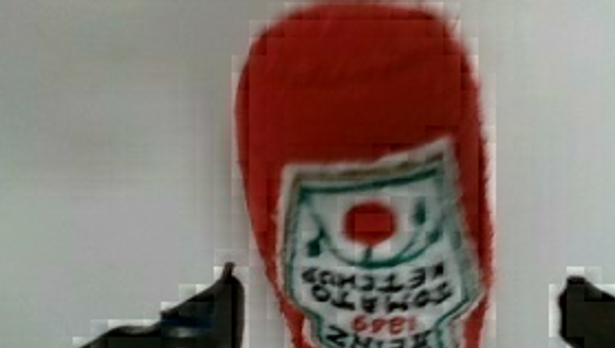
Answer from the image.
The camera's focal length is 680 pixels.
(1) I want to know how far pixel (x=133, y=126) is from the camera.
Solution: 222 millimeters
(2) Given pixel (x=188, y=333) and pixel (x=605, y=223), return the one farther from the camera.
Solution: pixel (x=605, y=223)
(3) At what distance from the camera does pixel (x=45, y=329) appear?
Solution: 222 millimeters
